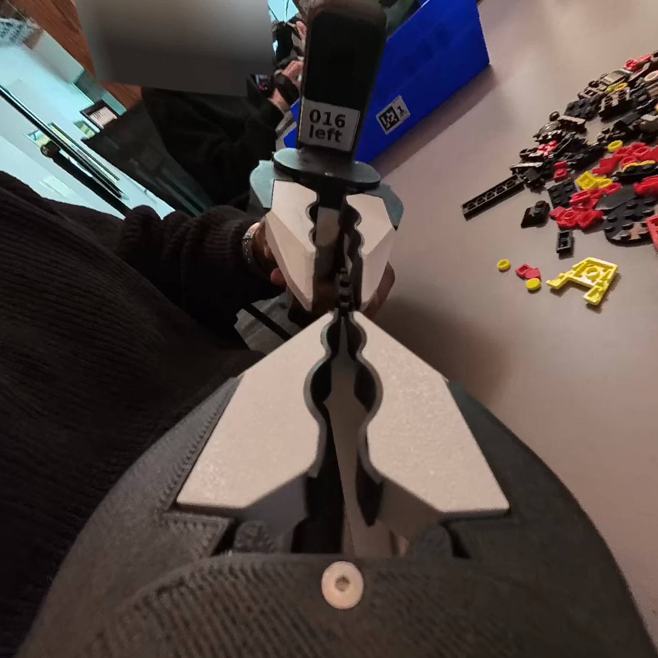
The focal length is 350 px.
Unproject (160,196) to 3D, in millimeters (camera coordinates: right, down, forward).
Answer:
(-528, -417, 1155)

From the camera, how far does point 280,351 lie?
4.19 inches

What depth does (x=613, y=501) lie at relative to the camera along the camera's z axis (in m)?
0.128

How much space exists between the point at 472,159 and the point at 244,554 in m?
0.391

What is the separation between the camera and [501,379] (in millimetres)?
189

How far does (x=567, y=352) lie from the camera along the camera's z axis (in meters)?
0.175

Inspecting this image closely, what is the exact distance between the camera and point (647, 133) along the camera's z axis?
21.9cm

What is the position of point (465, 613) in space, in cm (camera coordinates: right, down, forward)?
(1.9, 3.8, 4.5)

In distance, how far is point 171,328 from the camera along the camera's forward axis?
32.8 centimetres

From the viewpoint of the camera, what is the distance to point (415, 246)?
0.322 metres

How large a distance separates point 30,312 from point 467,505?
0.283m

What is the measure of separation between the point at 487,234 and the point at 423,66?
315 mm

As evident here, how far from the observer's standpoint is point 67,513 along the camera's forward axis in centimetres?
18.2

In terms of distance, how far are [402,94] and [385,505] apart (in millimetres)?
537

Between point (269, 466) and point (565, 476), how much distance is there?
14.0 cm

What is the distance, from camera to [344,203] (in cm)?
20.7

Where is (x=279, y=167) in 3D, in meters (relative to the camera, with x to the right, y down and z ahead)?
(-0.030, -0.101, 0.226)

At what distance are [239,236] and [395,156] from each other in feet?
0.869
